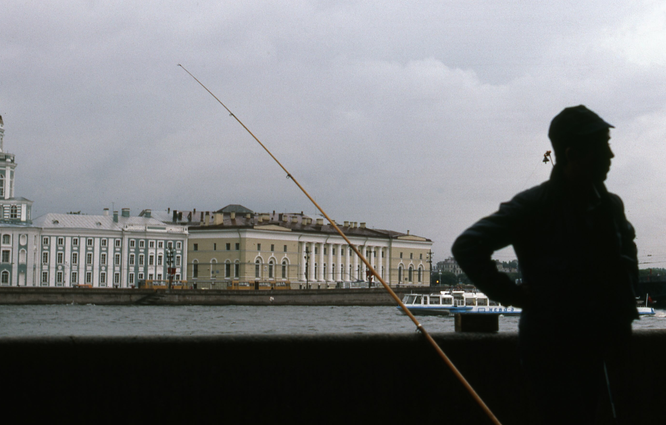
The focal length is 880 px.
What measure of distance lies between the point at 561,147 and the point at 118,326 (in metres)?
46.9

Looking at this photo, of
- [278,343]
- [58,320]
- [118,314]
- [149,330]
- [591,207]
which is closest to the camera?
[591,207]

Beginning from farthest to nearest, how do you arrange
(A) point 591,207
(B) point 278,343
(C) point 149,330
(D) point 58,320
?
(D) point 58,320 > (C) point 149,330 > (B) point 278,343 > (A) point 591,207

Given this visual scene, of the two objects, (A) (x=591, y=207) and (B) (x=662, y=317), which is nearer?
(A) (x=591, y=207)

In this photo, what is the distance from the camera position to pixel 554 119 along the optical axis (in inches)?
86.9

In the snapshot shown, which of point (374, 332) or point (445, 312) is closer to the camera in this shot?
point (374, 332)

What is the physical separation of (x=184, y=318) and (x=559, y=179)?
56684 mm

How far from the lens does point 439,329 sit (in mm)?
43965

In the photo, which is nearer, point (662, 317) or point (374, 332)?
point (374, 332)

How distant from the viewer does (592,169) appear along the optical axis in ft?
7.13

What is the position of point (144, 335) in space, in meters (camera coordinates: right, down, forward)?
(-0.59, 0.39, 2.81)

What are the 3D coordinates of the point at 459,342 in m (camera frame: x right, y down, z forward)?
(0.47, 0.48, 3.28)

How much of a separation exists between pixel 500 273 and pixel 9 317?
5837 cm

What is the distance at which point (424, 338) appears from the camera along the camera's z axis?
10.1 feet

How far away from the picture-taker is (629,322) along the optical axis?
7.24 feet

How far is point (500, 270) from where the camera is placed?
2355 millimetres

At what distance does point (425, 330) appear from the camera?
9.95 ft

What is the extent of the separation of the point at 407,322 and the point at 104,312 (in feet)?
85.0

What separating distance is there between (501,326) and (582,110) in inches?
1822

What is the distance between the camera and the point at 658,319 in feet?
190

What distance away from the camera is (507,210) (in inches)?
85.6

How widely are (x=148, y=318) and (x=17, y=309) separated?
65.8 feet

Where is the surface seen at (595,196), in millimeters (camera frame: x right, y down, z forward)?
(655, -40, 2183)
